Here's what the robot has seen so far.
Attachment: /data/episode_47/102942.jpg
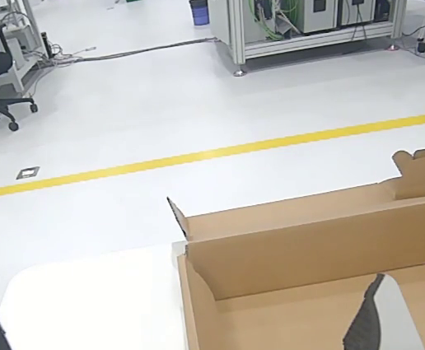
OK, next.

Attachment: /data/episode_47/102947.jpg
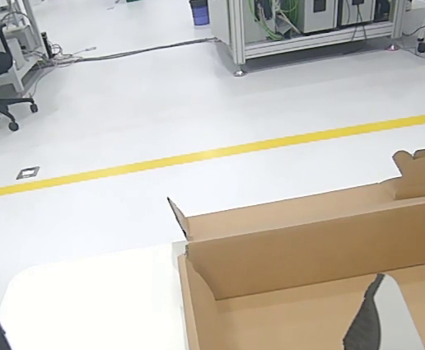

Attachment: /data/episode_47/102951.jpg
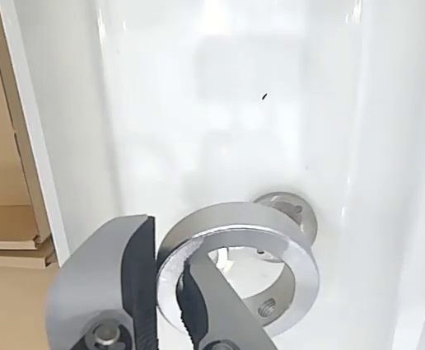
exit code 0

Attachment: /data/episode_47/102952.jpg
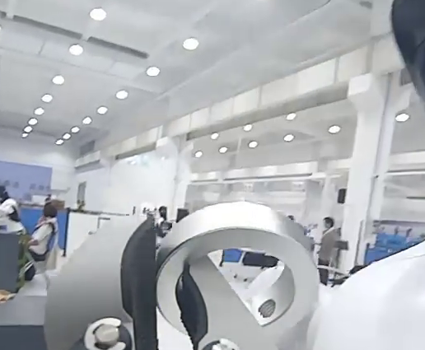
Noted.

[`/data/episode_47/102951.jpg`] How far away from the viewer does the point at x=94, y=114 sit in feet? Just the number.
1.0

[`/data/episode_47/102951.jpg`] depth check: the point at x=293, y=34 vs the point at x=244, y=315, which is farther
point at x=293, y=34

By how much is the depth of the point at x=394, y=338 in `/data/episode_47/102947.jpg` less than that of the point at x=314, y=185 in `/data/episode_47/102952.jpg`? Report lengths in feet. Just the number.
24.5

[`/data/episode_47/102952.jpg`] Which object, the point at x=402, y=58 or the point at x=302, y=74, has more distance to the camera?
point at x=302, y=74

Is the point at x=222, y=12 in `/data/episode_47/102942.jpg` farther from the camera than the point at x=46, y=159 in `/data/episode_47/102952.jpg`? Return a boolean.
false

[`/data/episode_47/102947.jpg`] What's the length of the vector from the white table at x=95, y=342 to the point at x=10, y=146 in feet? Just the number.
8.4

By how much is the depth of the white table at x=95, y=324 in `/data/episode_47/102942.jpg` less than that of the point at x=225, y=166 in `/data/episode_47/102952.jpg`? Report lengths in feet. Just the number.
25.0

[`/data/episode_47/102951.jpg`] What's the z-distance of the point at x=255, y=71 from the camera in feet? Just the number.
0.9

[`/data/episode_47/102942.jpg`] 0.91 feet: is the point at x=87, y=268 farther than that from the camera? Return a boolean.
true

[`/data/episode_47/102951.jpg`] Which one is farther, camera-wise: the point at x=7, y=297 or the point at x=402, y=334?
point at x=7, y=297

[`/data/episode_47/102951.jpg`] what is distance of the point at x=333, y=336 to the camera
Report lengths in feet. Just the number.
1.1

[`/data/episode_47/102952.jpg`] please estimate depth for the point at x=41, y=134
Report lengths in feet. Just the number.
24.1

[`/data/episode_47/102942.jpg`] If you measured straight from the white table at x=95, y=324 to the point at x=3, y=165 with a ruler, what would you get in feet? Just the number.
7.6

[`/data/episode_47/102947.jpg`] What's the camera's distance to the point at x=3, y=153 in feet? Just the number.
8.2

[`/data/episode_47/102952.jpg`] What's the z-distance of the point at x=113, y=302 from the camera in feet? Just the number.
0.3

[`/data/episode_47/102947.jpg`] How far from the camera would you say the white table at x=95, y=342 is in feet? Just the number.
1.2

